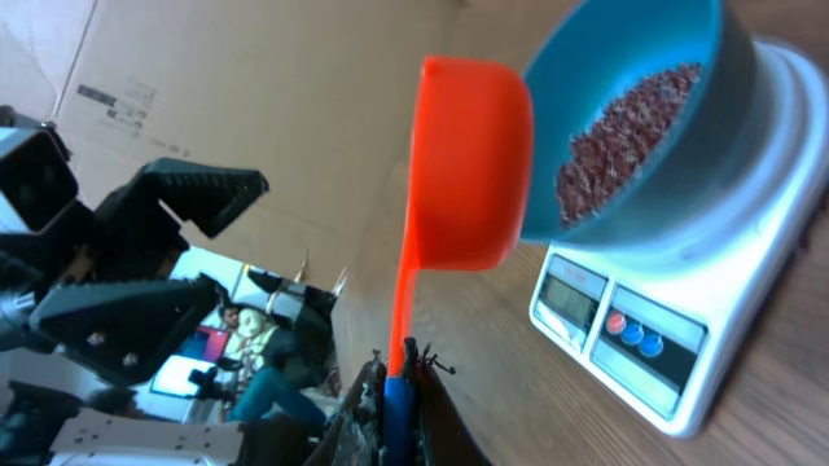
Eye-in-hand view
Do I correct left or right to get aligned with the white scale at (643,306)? right
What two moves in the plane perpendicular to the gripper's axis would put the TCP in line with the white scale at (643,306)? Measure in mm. 138 millimetres right, 74 millimetres down
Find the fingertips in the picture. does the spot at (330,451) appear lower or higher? lower
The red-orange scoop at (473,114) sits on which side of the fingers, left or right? right
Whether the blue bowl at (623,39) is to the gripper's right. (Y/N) Y
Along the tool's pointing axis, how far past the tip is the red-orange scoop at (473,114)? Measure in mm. about 30 millimetres
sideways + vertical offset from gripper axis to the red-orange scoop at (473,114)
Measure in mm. 15 millimetres right, 55 millimetres up
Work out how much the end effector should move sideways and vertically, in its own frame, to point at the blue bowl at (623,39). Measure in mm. 139 millimetres right, 72 millimetres up
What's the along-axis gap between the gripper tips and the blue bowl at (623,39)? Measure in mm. about 232 millimetres
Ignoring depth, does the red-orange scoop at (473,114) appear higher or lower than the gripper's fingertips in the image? higher
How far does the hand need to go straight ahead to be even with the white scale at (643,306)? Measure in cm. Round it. about 14 centimetres
